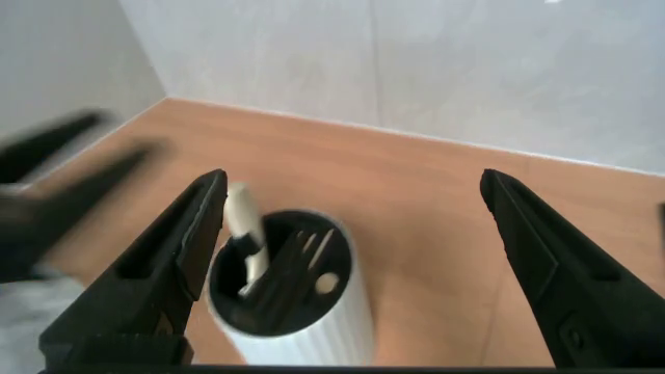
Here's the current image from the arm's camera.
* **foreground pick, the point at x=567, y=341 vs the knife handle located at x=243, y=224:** the point at x=567, y=341
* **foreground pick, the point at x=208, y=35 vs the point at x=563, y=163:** the point at x=563, y=163
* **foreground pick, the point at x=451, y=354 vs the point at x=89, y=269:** the point at x=451, y=354
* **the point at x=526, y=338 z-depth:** 45.6 cm
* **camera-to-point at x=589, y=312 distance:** 7.5 cm
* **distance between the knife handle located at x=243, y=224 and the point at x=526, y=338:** 41.9 cm
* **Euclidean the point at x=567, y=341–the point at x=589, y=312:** 1.2 cm
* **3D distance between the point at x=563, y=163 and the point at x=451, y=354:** 47.3 cm
